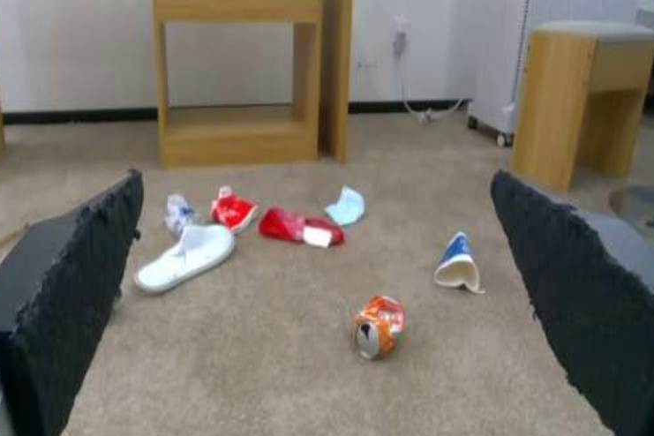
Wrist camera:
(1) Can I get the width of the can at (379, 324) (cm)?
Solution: Roughly 8.2 centimetres
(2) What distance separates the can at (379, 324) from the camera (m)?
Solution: Roughly 0.758 metres
